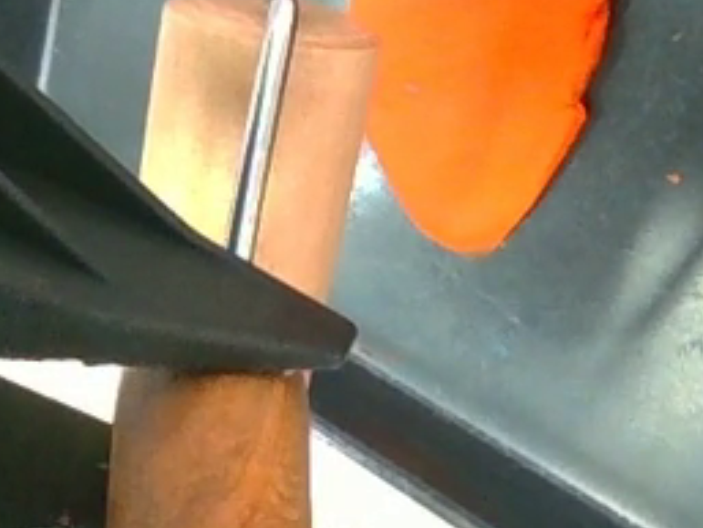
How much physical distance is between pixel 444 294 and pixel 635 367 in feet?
0.18

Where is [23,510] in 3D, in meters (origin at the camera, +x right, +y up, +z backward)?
(-0.047, -0.035, -0.164)

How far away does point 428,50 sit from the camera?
0.32m

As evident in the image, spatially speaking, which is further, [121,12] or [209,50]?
[121,12]

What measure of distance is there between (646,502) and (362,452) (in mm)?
77

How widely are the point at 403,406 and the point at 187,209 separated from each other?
0.515 ft

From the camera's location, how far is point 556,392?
1.023 ft

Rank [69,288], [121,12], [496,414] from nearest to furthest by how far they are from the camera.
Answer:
1. [69,288]
2. [496,414]
3. [121,12]

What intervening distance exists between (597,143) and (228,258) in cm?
14.9

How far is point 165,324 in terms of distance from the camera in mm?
148

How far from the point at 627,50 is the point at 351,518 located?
0.515 ft

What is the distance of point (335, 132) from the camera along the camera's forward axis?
0.19 metres

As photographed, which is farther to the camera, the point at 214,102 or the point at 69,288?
the point at 214,102

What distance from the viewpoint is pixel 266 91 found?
0.18 meters

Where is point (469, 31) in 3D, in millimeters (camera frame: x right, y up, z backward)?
(28, 57, -307)

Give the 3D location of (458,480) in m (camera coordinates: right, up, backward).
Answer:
(0.028, -0.058, -0.316)

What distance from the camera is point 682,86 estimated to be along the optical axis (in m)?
0.28

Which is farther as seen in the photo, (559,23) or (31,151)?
(559,23)

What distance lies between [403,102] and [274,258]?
0.454ft

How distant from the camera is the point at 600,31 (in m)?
0.29

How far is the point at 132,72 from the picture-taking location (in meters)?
0.38

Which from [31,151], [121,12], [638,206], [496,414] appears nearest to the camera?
[31,151]

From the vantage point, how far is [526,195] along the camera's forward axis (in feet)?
1.00
